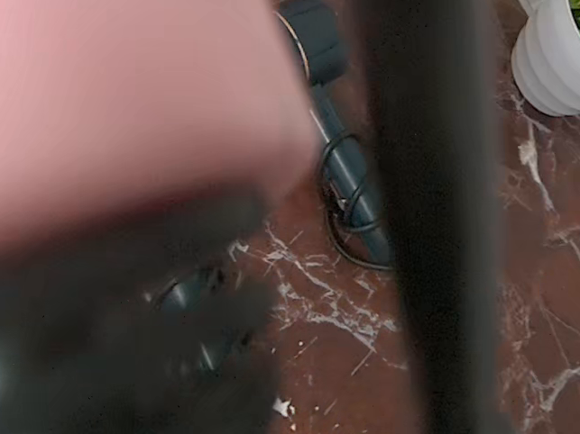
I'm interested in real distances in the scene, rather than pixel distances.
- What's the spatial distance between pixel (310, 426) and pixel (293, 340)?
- Approximately 52 millimeters.
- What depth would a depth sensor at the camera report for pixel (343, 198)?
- Approximately 457 millimeters.
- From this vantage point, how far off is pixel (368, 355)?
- Approximately 465 millimeters.
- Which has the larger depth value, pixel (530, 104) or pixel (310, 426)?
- Pixel (530, 104).
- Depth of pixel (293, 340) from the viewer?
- Approximately 456 millimeters.
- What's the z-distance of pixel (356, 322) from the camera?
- Approximately 469 millimeters.
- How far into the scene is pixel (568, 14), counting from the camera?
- Approximately 444 millimeters.
